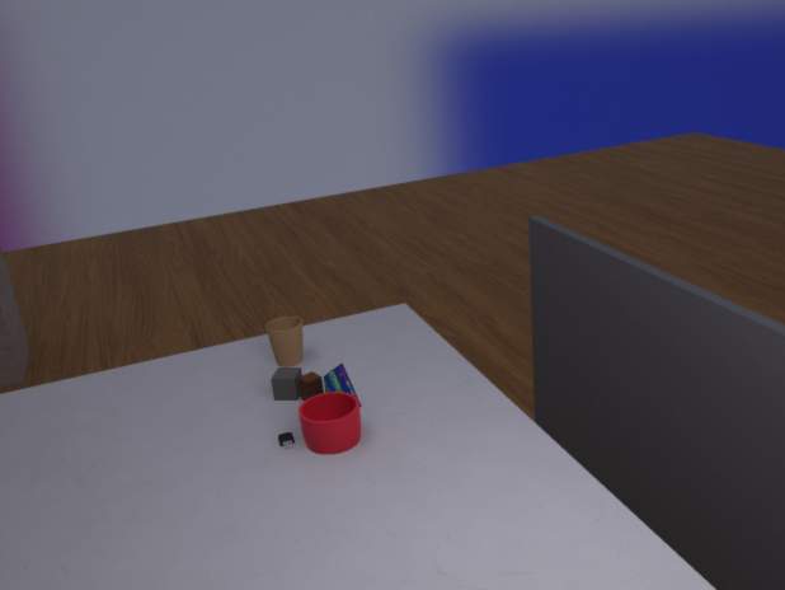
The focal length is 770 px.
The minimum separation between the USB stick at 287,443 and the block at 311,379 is 7.9 centimetres.
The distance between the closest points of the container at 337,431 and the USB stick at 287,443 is 1.3 centimetres.
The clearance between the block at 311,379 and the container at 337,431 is 6.1 centimetres.
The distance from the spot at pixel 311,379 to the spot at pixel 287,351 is 12.9 centimetres.
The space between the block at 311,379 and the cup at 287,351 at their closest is 10.1 centimetres.
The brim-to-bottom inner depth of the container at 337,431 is 4.2 centimetres.
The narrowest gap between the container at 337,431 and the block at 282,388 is 8.6 centimetres.
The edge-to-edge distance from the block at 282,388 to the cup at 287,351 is 6.6 centimetres.
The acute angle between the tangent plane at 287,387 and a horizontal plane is 90 deg.
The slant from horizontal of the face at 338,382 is 69 deg.
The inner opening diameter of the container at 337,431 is 6.9 centimetres.
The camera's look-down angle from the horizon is 21 deg.
